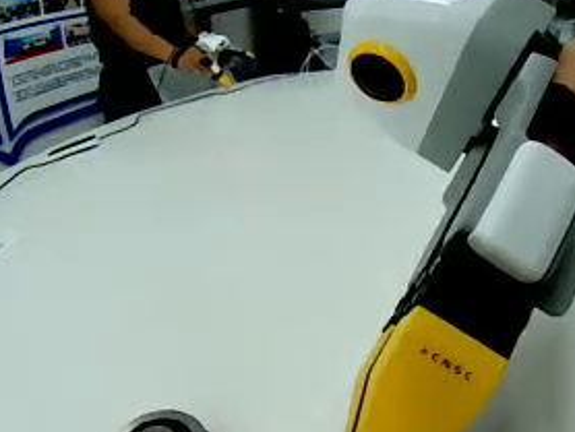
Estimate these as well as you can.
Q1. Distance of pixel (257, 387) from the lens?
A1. 18.6 centimetres.

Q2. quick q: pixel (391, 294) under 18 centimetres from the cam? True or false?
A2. False.

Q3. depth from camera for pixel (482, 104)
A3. 13.4 centimetres.

